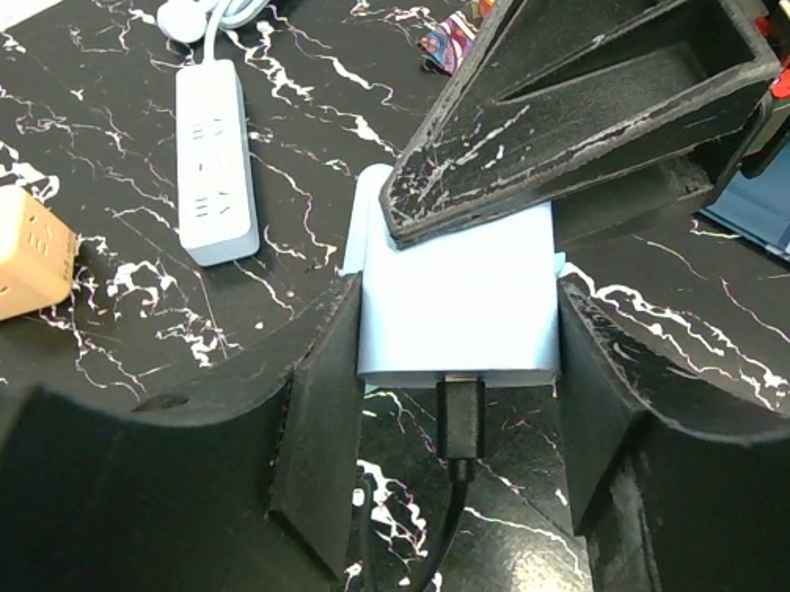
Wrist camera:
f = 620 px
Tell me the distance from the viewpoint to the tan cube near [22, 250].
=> 34.7 cm
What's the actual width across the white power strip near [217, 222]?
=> 4.8 cm
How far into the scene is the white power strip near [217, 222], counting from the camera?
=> 38.7 cm
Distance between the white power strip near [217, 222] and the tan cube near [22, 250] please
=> 10.5 cm
